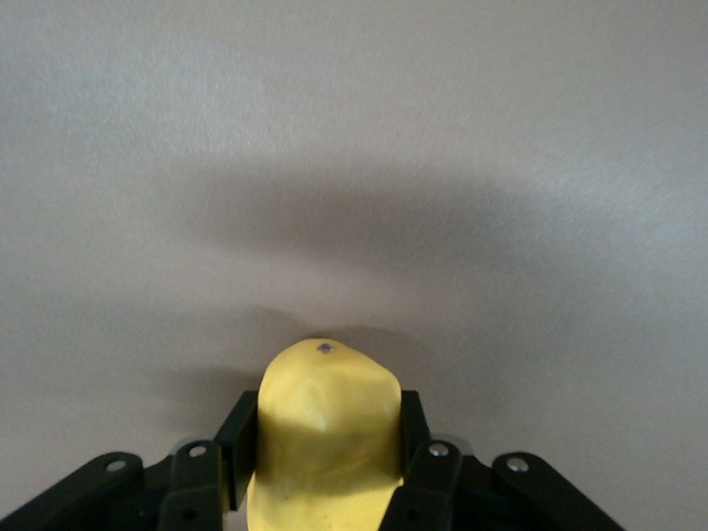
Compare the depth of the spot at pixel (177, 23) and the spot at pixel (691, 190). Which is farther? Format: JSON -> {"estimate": "spot at pixel (691, 190)"}
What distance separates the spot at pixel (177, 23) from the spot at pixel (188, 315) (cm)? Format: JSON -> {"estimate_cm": 9.9}
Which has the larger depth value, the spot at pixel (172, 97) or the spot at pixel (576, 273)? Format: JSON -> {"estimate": "spot at pixel (576, 273)"}
